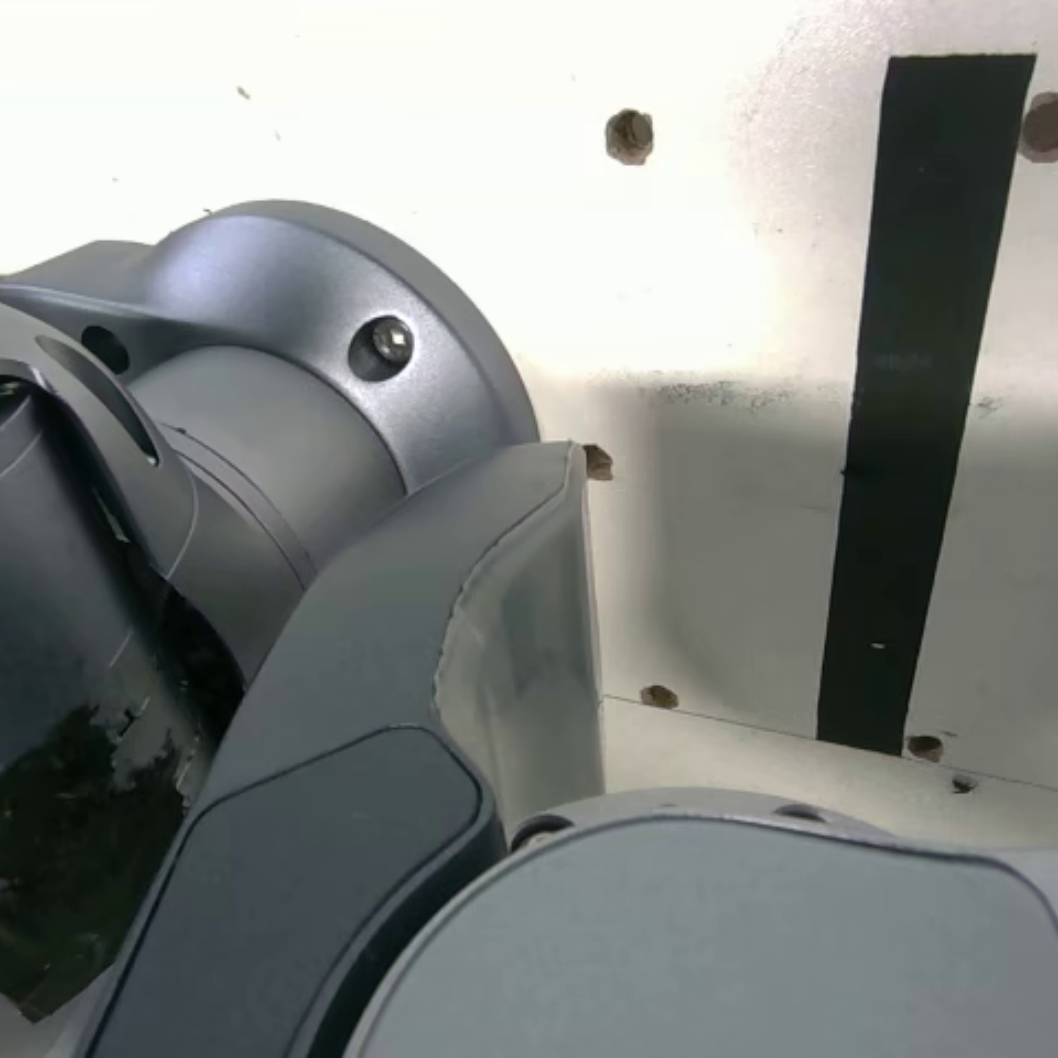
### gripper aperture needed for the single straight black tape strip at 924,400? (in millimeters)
Roughly 20 mm.

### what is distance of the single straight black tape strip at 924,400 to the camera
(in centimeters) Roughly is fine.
About 15 cm from the camera.

